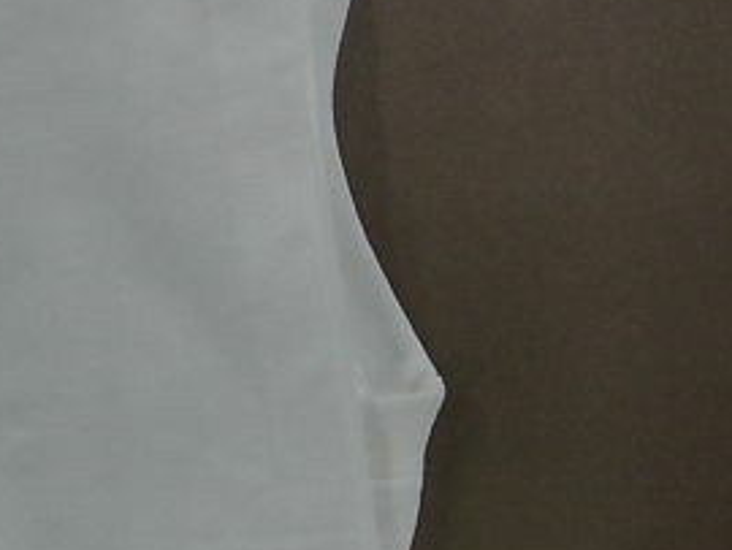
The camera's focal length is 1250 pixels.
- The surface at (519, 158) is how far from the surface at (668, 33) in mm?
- 49 mm
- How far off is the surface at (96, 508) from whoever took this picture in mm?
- 299 mm
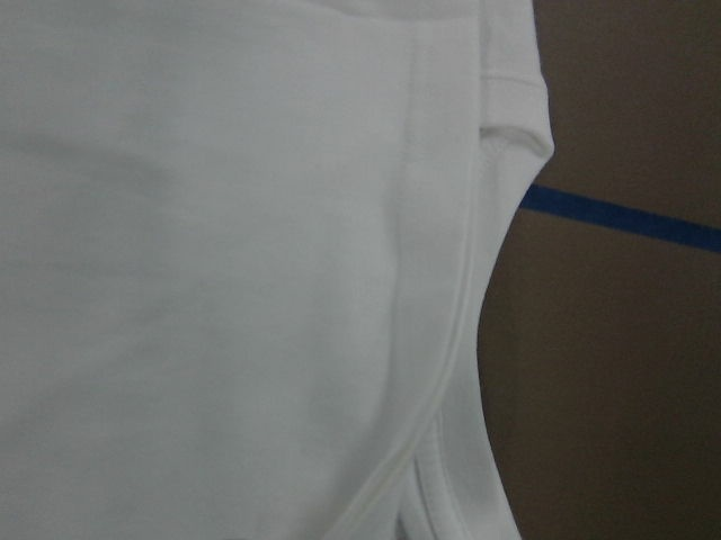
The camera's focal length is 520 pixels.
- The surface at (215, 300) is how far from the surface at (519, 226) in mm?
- 107 mm
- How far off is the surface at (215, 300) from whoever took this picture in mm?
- 150 mm
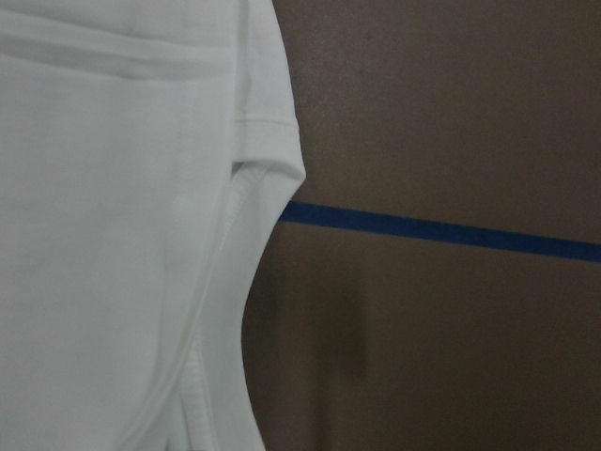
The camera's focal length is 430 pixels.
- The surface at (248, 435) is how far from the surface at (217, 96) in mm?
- 146 mm
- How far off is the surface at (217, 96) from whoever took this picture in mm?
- 197 mm
